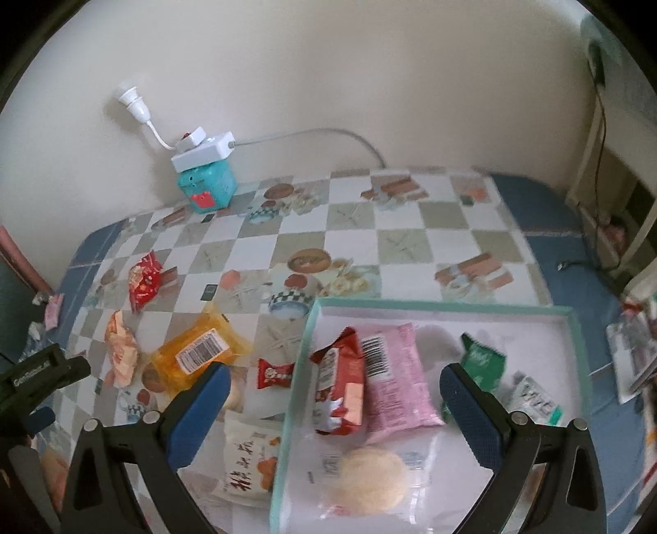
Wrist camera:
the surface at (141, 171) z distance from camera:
38 cm
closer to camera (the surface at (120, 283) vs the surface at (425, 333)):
The surface at (425, 333)
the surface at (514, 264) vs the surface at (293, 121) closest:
The surface at (514, 264)
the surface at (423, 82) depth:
27 cm
